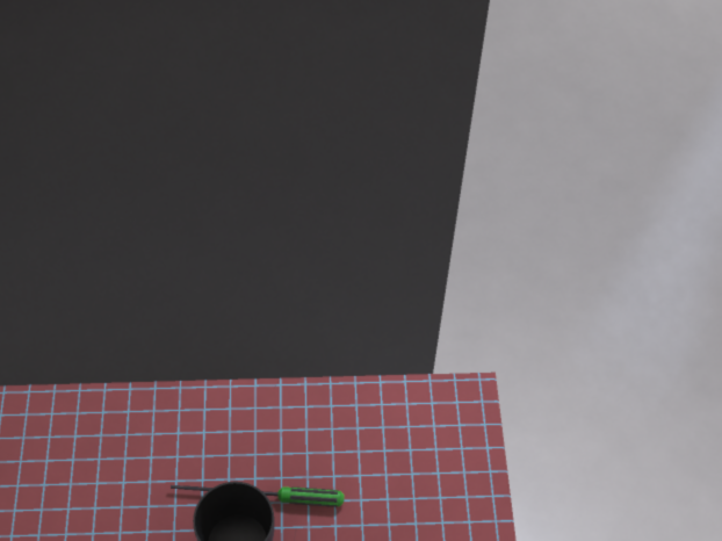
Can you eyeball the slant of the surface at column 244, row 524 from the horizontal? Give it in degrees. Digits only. 0
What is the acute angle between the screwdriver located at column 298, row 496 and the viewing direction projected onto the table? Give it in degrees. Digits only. 88
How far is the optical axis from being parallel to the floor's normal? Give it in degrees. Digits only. 34
